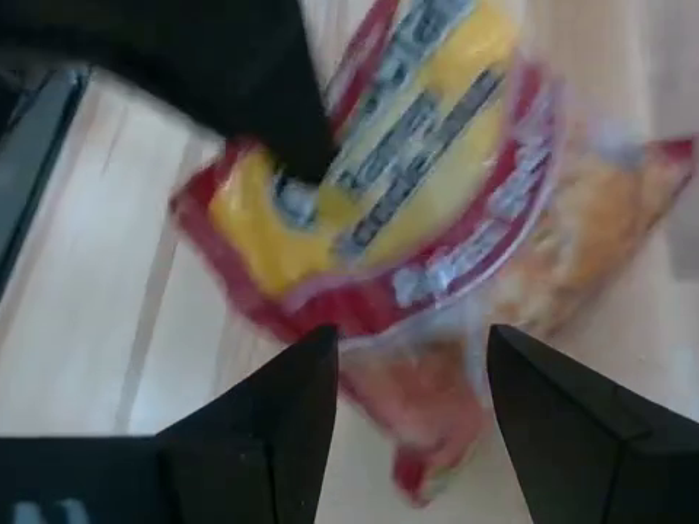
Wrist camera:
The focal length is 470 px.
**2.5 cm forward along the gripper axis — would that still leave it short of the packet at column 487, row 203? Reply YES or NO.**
NO.

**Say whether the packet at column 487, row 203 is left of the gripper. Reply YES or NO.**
NO.

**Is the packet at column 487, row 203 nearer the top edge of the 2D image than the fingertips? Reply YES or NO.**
YES.

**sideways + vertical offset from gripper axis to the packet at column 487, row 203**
Right: 1.6 cm; up: 3.0 cm.

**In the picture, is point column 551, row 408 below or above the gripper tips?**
Below.

